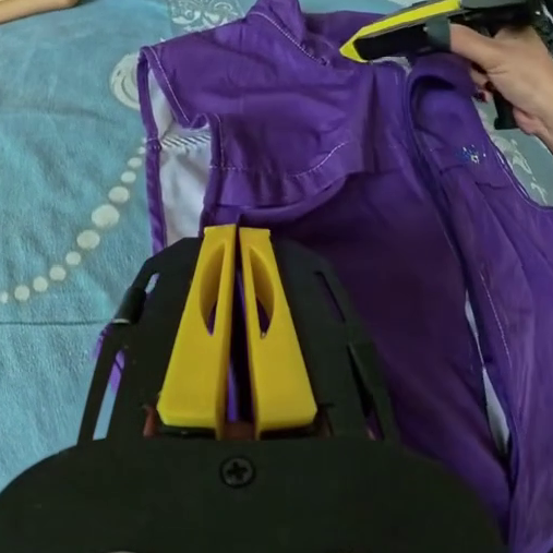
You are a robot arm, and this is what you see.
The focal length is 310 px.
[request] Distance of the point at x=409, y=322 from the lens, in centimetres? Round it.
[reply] Approx. 25 centimetres.
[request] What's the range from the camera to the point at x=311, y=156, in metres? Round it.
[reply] Approx. 0.28 metres.
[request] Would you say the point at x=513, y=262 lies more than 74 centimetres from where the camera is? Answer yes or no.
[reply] No.
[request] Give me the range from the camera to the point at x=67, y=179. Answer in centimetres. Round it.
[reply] Approx. 21 centimetres.
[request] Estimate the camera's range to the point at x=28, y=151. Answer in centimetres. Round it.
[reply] Approx. 21 centimetres.
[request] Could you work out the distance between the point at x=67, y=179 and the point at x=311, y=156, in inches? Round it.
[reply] Approx. 9 inches.
